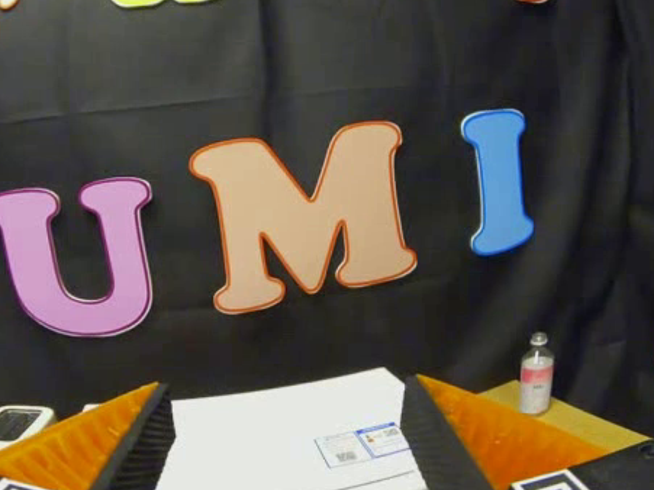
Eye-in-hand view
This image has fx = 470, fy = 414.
What's the depth of the point at [622, 22] in this frame in mm? Return JSON.

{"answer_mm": 793}

The point at [306, 466] to the point at [612, 380], how far in mm? Return JSON.

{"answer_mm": 776}

Determine whether the point at [306, 466] is positioned at a distance of less than 200 mm from the camera. Return JSON.

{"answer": false}

What distance is the point at [566, 261] from the camera at in mm? Return JSON.

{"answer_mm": 829}

How far does the point at [612, 380] lie from the point of view of this shot in mm? Return JSON.

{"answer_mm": 820}

Estimate depth: the point at [77, 383]. Answer in mm. Return JSON.

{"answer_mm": 679}

